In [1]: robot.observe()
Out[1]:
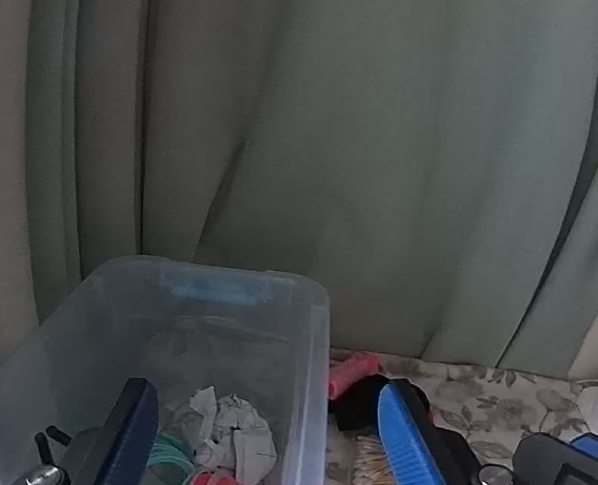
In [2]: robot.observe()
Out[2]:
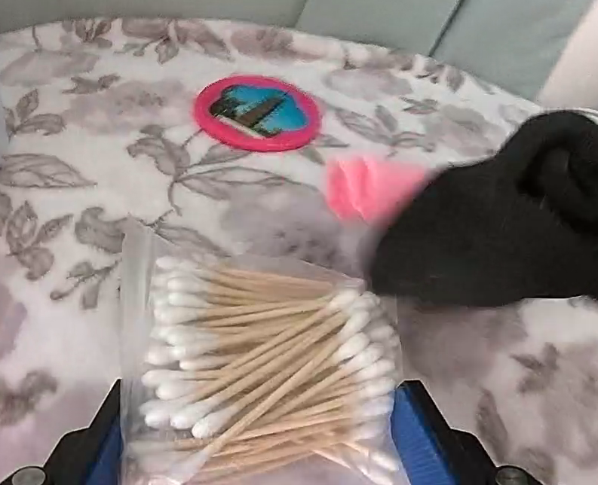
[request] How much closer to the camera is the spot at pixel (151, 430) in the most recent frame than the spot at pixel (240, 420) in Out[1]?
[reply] 21.4 centimetres
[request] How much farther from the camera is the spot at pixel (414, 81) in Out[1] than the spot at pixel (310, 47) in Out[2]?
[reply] 9.1 centimetres
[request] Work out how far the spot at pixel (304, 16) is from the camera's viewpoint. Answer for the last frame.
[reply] about 30.0 centimetres
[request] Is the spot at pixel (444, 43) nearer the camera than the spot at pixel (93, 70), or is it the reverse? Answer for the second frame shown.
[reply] the spot at pixel (93, 70)
